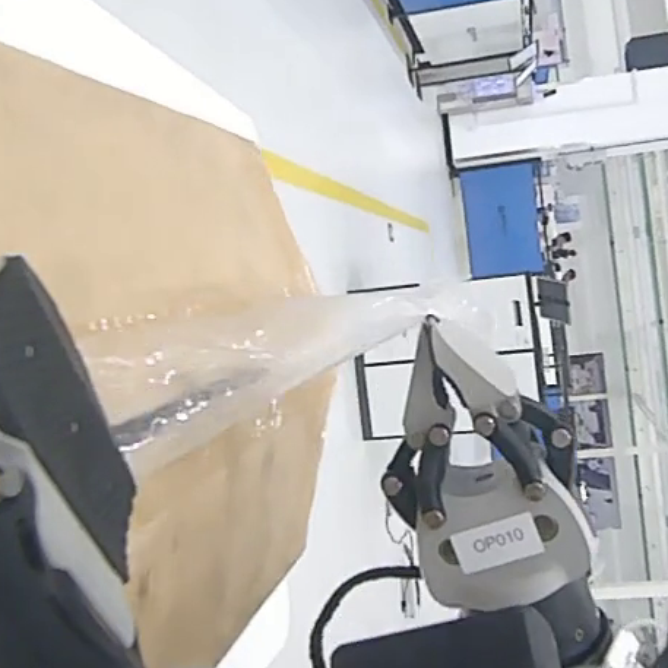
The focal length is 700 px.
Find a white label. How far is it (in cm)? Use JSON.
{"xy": [512, 538], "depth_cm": 28.6}
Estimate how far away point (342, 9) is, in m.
3.735
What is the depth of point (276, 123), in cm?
268.7
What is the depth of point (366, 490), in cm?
326.7
